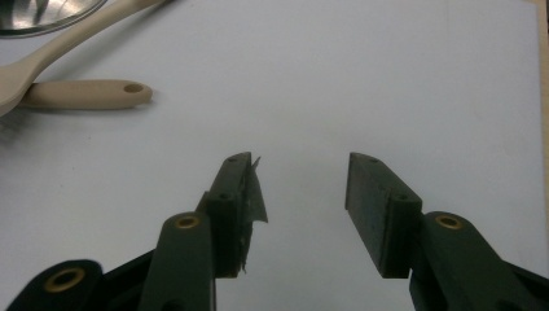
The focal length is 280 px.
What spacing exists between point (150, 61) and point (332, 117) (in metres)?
0.16

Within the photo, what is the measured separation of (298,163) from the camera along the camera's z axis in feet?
0.65

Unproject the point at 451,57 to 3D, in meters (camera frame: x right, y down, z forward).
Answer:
(0.164, -0.090, 0.257)

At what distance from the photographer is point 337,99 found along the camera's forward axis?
228 millimetres

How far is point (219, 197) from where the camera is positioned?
0.07m

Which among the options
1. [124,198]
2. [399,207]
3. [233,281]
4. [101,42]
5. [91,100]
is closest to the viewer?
[399,207]

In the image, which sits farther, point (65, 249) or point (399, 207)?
point (65, 249)

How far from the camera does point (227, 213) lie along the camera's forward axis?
0.07 m

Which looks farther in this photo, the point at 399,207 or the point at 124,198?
the point at 124,198

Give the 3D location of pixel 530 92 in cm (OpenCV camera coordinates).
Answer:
(21.9, -5.3, 23.8)

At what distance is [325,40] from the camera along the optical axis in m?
0.27

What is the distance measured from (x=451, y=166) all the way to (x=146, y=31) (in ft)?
0.93

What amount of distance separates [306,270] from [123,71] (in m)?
0.21

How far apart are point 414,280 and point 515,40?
1.048 ft

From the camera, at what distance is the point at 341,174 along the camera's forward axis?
0.19 meters

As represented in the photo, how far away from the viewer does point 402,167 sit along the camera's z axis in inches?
7.75

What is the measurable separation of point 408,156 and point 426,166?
1.4 centimetres

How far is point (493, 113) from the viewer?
0.23 meters

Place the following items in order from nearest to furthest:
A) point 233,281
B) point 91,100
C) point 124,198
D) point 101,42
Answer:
point 233,281 → point 124,198 → point 91,100 → point 101,42

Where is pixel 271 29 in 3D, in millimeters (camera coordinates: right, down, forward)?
(-2, -122, 271)

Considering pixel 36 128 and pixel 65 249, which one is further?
pixel 36 128

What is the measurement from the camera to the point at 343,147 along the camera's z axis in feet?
0.67

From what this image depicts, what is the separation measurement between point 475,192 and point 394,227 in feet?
0.51
